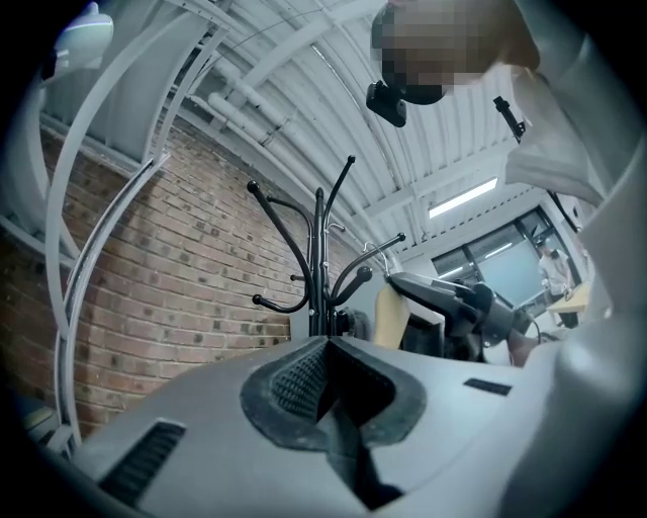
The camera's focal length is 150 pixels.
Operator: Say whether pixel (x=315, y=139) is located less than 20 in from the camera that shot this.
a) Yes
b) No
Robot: b
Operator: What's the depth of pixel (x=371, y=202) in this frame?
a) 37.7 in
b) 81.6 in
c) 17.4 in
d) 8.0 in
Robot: b
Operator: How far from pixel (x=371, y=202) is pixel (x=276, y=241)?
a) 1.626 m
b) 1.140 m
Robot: a
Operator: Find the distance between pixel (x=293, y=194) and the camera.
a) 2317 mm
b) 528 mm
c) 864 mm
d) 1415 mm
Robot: d
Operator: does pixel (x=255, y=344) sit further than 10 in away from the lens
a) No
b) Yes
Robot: b
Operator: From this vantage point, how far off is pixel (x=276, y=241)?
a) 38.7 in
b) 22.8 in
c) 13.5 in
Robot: a
